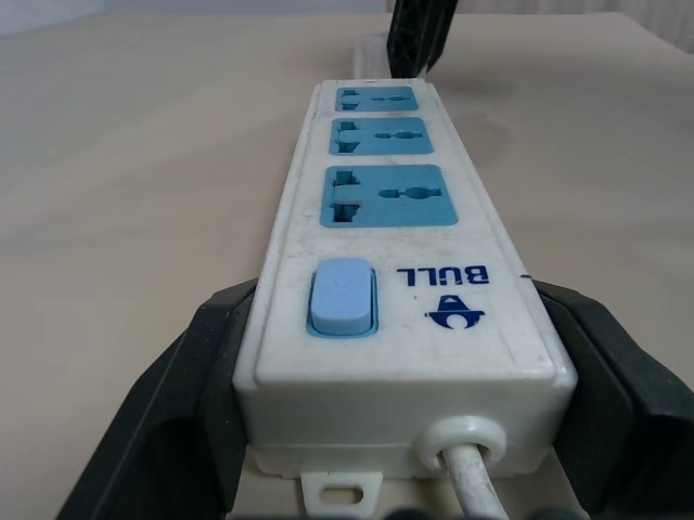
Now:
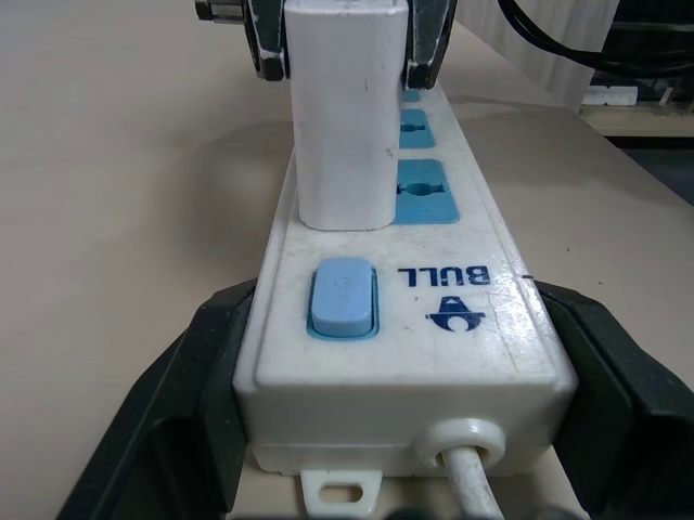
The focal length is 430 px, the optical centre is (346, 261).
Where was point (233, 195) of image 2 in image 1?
hidden
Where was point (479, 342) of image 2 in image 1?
moved
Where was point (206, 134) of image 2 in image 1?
hidden
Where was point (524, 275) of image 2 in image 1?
on the gripper
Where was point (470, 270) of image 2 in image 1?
moved
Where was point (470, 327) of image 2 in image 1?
moved
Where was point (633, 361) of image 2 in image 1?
on the gripper
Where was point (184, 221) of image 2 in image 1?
hidden
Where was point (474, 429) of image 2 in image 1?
moved
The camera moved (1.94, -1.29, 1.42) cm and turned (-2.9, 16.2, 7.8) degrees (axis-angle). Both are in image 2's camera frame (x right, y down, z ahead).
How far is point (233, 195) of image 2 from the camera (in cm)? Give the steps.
Same point in image 1: hidden, so can't triangulate
Depth by eye: about 16.7 cm
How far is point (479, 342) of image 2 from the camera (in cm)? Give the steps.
Same point in image 1: it moved, so can't triangulate
Depth by eye: about 7.4 cm
